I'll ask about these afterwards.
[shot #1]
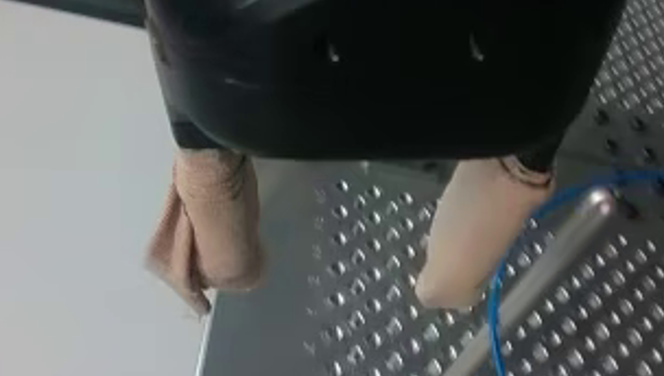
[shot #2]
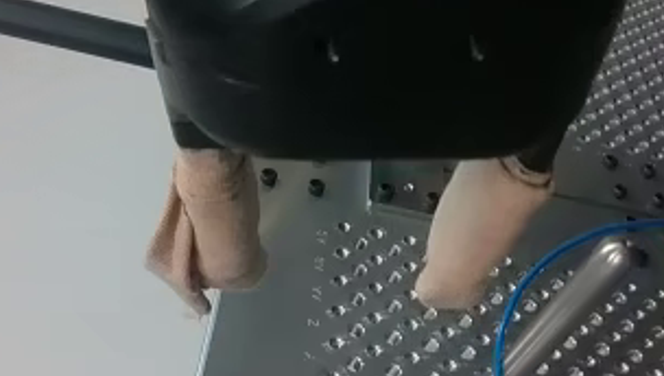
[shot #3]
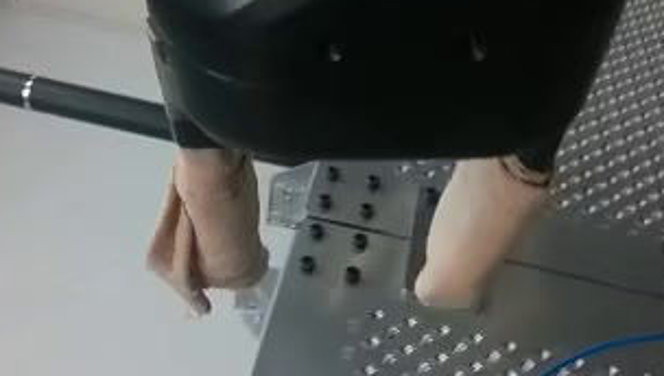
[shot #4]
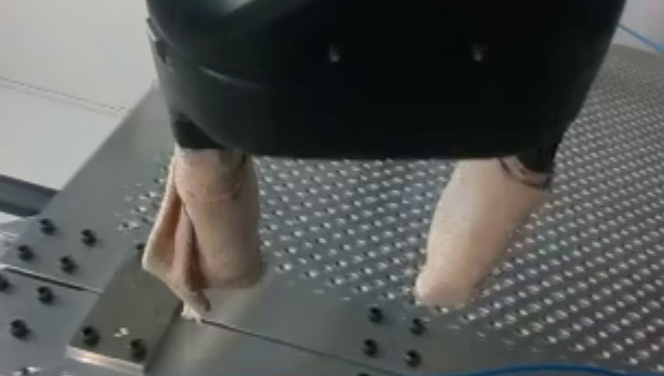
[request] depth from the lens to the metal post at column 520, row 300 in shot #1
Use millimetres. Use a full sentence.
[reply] The metal post at column 520, row 300 in shot #1 appears at a camera distance of 241 mm.
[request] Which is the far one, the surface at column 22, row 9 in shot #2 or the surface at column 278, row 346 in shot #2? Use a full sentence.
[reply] Depth comparison of the surface at column 22, row 9 in shot #2 and the surface at column 278, row 346 in shot #2: the farther is the surface at column 22, row 9 in shot #2.
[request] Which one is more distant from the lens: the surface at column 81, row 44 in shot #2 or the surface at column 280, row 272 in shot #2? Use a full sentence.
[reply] Of the surface at column 81, row 44 in shot #2 and the surface at column 280, row 272 in shot #2, the more remote from the camera is the surface at column 81, row 44 in shot #2.
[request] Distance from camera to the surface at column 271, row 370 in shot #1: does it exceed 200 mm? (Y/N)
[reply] Y
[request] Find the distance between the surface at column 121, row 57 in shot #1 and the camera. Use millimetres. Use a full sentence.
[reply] In camera coordinates, the surface at column 121, row 57 in shot #1 has a depth of 450 mm.
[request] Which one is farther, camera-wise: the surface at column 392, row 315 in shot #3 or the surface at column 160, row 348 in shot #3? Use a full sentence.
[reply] For the surface at column 392, row 315 in shot #3 versus the surface at column 160, row 348 in shot #3, the deeper object is the surface at column 160, row 348 in shot #3.
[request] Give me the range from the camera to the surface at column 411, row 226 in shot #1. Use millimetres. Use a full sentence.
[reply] Judging by eye, the surface at column 411, row 226 in shot #1 is 392 mm from the camera.
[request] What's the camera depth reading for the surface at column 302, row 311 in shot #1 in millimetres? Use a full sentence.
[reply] The surface at column 302, row 311 in shot #1 sits 334 mm from the camera.
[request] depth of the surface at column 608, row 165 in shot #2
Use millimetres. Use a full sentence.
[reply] The surface at column 608, row 165 in shot #2 appears at a camera distance of 486 mm.
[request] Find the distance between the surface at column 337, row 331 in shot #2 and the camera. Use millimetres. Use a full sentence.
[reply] The surface at column 337, row 331 in shot #2 lies at roughly 337 mm from the camera.
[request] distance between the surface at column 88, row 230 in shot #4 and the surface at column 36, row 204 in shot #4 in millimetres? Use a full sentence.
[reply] As the crow flies, the surface at column 88, row 230 in shot #4 to the surface at column 36, row 204 in shot #4 is 97 mm.
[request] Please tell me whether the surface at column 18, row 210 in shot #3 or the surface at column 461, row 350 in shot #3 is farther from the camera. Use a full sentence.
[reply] Depth comparison of the surface at column 18, row 210 in shot #3 and the surface at column 461, row 350 in shot #3: the farther is the surface at column 18, row 210 in shot #3.
